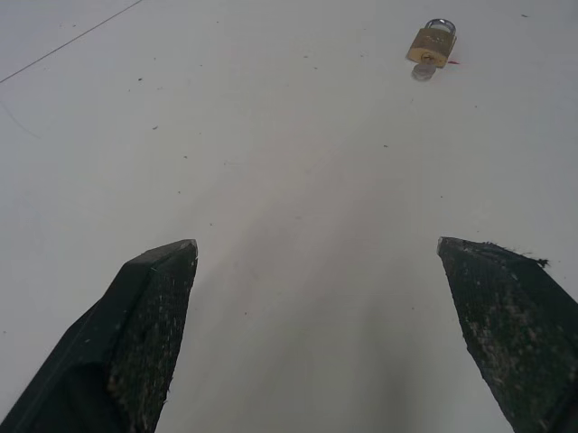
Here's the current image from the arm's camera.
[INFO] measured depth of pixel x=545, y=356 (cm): 6.2
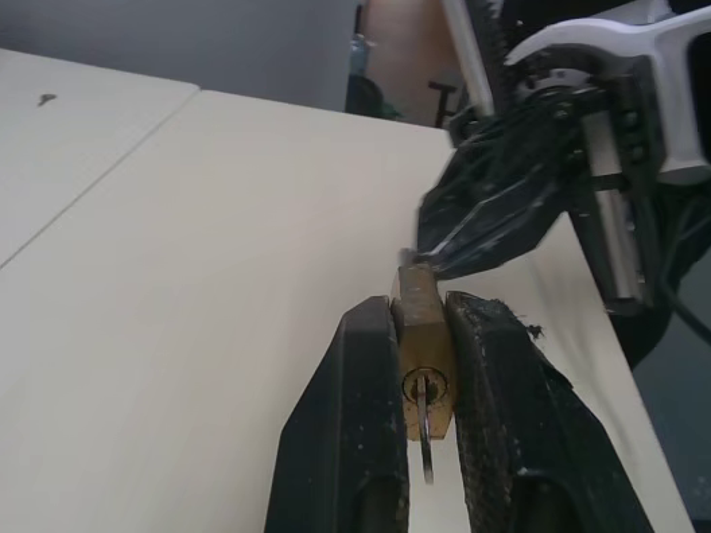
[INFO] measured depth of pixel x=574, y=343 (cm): 34.1
